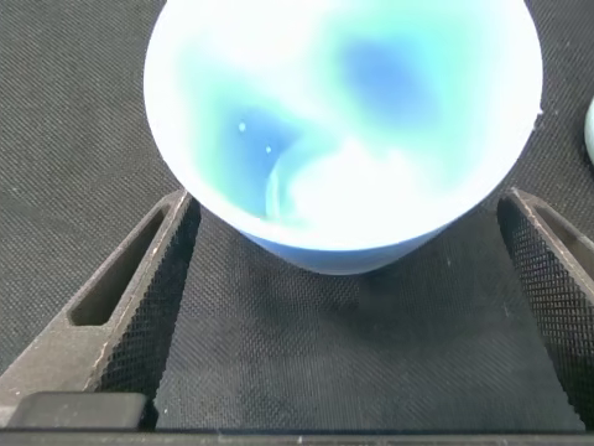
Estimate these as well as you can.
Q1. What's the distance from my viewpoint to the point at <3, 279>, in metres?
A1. About 0.186 m.

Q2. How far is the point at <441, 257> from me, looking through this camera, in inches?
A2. Roughly 6.6 in.

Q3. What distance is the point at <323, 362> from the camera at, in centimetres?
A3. Somewhere near 15.9 cm.

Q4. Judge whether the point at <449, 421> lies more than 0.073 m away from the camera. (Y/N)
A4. Y

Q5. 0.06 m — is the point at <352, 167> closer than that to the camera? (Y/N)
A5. N

